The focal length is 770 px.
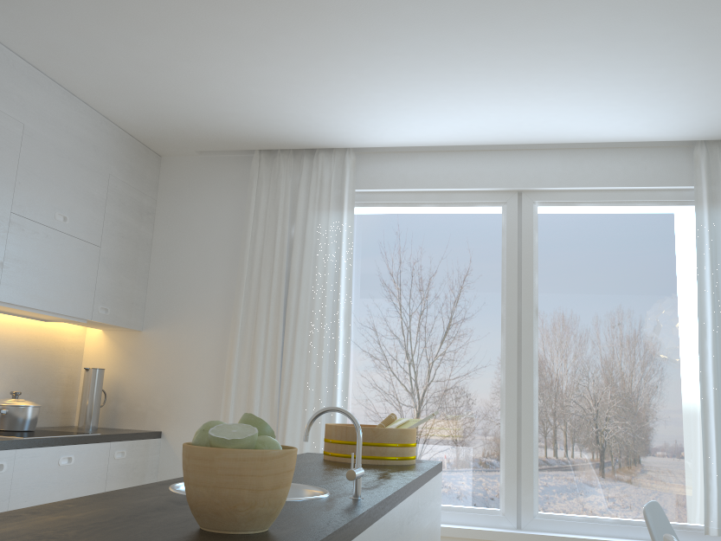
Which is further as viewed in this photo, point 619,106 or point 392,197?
point 392,197

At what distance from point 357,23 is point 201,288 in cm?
226

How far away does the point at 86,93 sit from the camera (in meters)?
4.00

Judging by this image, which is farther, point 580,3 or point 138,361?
point 138,361

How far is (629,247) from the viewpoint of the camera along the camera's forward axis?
4.43 meters

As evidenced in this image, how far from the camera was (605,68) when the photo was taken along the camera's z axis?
343 centimetres

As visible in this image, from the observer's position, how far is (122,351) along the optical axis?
15.9 ft

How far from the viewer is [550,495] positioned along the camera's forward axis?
4.28 meters

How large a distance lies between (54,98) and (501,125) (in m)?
2.36

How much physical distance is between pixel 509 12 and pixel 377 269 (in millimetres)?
2061

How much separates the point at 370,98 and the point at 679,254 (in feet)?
6.53

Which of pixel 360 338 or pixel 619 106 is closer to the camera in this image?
pixel 619 106

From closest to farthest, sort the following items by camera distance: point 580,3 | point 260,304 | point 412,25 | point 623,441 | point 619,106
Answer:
point 580,3 < point 412,25 < point 619,106 < point 623,441 < point 260,304

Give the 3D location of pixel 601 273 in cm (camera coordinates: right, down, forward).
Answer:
(139, 2, 443)

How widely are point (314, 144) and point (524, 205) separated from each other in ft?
4.31

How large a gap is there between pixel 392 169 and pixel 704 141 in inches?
70.4

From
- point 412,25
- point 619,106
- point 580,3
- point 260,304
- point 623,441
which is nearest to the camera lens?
point 580,3

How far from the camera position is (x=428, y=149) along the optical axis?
15.3ft

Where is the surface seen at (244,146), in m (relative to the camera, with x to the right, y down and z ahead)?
(-0.72, -0.77, 4.75)

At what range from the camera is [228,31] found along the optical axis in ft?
10.6

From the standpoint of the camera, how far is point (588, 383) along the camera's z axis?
4.35 m

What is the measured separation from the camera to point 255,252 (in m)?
4.72

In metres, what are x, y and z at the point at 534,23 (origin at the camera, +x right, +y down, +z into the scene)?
(0.70, -0.99, 3.05)
